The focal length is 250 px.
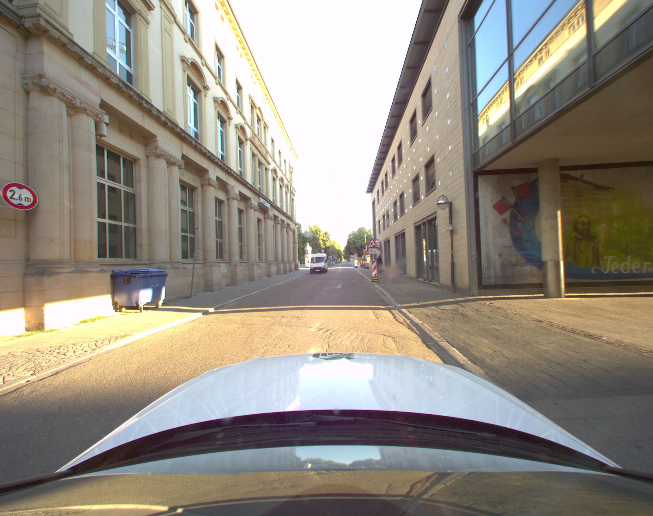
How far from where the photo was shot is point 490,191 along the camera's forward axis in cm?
843

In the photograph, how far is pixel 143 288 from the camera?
8.02m

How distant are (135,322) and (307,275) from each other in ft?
71.1

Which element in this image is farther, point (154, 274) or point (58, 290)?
point (154, 274)

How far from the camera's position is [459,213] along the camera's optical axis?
355 inches

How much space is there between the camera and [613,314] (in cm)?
532

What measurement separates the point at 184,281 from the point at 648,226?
672 inches

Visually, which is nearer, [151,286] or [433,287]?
[151,286]

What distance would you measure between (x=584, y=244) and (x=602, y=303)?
2.69 meters

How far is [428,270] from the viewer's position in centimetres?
1279

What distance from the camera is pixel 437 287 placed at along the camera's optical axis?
11296mm

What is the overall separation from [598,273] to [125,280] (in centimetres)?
1511

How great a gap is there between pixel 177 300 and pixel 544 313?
1193 cm

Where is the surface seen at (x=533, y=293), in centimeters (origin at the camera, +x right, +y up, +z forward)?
(691, -115, 825)

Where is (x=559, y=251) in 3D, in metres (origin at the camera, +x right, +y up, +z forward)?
(7.05, 0.20, 7.48)

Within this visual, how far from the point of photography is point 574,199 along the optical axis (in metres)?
8.21

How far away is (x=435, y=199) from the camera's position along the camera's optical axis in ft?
37.5

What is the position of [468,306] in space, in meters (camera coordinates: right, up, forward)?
(4.04, -1.35, 7.07)

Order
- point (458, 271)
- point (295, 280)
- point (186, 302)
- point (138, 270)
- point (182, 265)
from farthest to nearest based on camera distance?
1. point (295, 280)
2. point (182, 265)
3. point (186, 302)
4. point (458, 271)
5. point (138, 270)

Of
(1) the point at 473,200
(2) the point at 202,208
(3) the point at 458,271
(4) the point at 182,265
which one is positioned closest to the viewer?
(1) the point at 473,200

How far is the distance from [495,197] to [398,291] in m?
4.99

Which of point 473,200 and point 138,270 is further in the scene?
point 473,200

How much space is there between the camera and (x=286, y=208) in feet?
108
